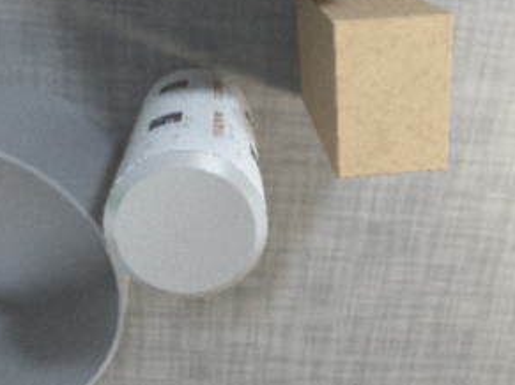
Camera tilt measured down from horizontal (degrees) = 69 deg
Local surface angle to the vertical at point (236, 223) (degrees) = 90 deg
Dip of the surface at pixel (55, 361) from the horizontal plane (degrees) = 87 deg
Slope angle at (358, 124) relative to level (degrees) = 0 deg
